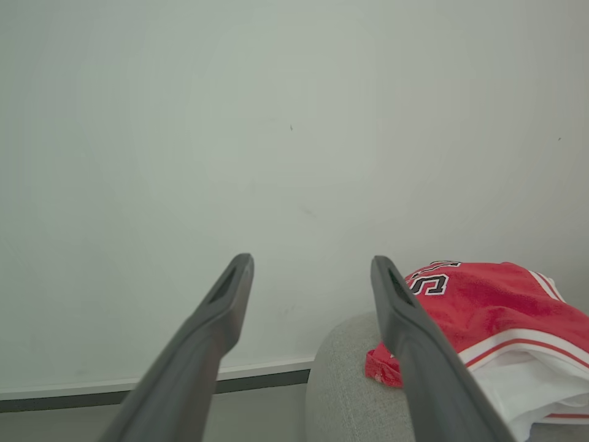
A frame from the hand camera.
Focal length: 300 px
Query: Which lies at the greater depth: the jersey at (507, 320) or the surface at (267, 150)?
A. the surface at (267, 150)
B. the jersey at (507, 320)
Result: A. the surface at (267, 150)
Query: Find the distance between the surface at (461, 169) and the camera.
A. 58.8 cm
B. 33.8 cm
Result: A. 58.8 cm
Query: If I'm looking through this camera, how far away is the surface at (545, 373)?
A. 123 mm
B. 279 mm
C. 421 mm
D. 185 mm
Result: D. 185 mm
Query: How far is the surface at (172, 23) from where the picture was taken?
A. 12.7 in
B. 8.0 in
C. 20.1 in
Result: C. 20.1 in
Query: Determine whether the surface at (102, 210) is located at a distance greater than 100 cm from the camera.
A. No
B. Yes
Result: A. No
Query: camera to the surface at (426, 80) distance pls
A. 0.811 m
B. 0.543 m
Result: B. 0.543 m
